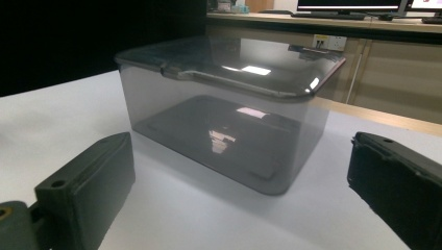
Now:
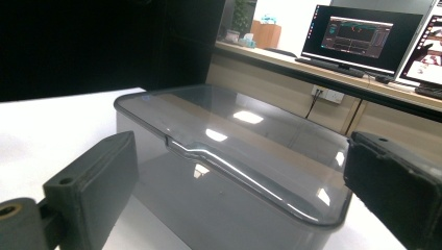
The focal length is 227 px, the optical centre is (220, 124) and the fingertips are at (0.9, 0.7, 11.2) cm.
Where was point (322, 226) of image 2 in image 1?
[301, 98]
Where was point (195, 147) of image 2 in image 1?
[187, 69]
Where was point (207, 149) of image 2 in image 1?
[198, 69]
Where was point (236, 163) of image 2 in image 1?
[224, 74]
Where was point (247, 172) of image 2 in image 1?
[233, 77]
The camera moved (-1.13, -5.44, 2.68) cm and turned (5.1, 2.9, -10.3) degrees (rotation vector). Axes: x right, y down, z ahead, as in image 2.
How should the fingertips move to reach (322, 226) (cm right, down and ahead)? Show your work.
Same point in image 1: (301, 98)
Lens distortion: small
With the camera's turn undone = (301, 98) rotated by (-5.1, -2.9, 10.3) degrees = (290, 132)
Disparity in y = 132 - 226 = -94 px
Pixels from centre = 132 - 124 = 8 px
Depth = (focal length · move down - pixels from centre · move ahead) / disparity = (227 · (-5.44) - 8 · 2.68) / (-94) = (-1234.88 - 21.44) / (-94) = -1256.32 / (-94) = 13.4 cm
Right of the camera = (x - centre x) · depth / focal length = (322 - 220) · 13.4 / 227 = 6.0 cm
Down from the camera = (y - centre y) · depth / focal length = (226 - 124) · 13.4 / 227 = 6.0 cm
From the fingertips = (right, down, depth) - fingertips = (6.0, 6.0, 13.4) - (0.9, 0.7, 11.2) = (5.1, 5.3, 2.2) cm
Between the fingers? no
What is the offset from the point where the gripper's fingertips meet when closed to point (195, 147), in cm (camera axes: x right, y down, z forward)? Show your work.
Same point in image 1: (187, 69)
Lens distortion: small
With the camera's turn undone = (187, 69) rotated by (-5.1, -2.9, 10.3) degrees = (184, 84)
Disparity in y = 84 - 147 = -63 px
Pixels from centre = 84 - 124 = -40 px
Depth = (focal length · move down - pixels from centre · move ahead) / disparity = (227 · (-5.44) - (-40) · 2.68) / (-63) = (-1234.88 - (-107.2)) / (-63) = -1127.68 / (-63) = 17.9 cm
Right of the camera = (x - centre x) · depth / focal length = (195 - 220) · 17.9 / 227 = -2.0 cm
Down from the camera = (y - centre y) · depth / focal length = (147 - 124) · 17.9 / 227 = 1.8 cm
From the fingertips = (right, down, depth) - fingertips = (-2.0, 1.8, 17.9) - (0.9, 0.7, 11.2) = (-2.9, 1.1, 6.7) cm
Between the fingers? no
